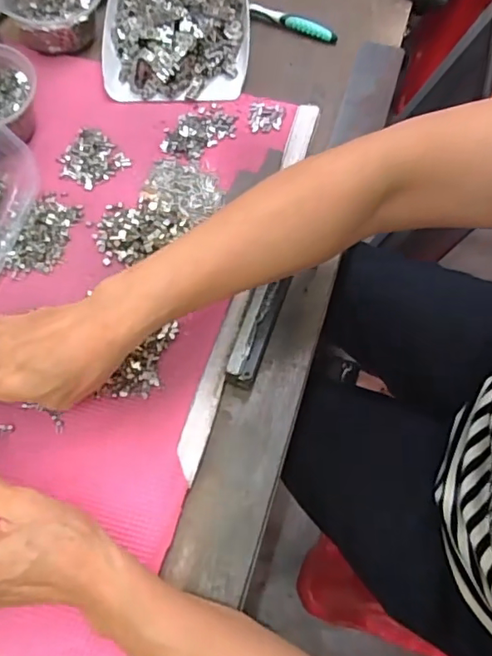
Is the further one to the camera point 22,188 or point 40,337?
point 22,188

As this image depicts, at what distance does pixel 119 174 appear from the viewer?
507 mm

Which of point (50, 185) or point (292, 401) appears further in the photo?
point (50, 185)

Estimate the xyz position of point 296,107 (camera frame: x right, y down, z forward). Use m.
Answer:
(0.049, -0.226, 0.534)

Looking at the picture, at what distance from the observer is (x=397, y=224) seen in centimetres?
38.6

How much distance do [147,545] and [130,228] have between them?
0.838ft

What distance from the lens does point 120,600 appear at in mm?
329

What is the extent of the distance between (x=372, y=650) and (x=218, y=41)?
0.997m

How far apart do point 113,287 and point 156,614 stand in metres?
0.202

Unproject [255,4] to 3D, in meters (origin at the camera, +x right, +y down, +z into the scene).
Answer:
(0.009, -0.375, 0.595)

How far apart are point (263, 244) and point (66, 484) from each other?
0.743 feet

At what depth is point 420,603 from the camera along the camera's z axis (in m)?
0.557

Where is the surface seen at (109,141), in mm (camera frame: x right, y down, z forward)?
(-139, -189, 521)

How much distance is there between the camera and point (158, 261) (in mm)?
358

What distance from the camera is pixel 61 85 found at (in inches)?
21.62

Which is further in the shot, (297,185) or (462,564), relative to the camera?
(462,564)

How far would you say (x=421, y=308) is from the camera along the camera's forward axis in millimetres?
624

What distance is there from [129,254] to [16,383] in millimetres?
159

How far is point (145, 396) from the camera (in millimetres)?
422

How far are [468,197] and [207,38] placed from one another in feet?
1.154

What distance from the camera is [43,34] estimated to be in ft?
1.779

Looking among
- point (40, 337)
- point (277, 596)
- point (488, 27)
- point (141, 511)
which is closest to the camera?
point (40, 337)

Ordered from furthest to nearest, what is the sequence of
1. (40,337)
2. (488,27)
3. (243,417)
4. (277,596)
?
(277,596) → (488,27) → (243,417) → (40,337)
